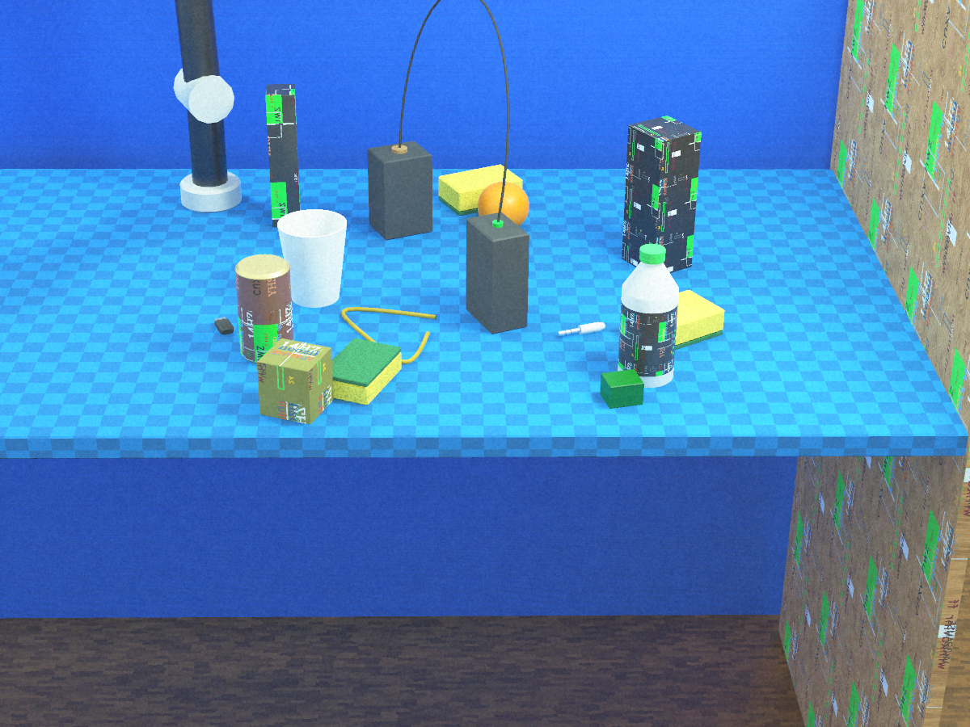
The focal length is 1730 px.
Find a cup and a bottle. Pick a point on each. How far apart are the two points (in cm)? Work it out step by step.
Cup: pixel (314, 254), depth ≈ 220.3 cm
Bottle: pixel (649, 319), depth ≈ 202.5 cm
Gap in the image plane ≈ 42.1 cm
Depth gap = 220.3 − 202.5 = 17.8 cm
Straight-line distance = √(gap in the image plane² + depth gap²) = √(42.1² + 17.8²) = 45.7 cm
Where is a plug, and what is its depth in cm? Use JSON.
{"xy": [224, 325], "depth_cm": 218.3}
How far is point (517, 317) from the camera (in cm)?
219.1
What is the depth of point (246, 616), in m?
3.15
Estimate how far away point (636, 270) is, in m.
2.03
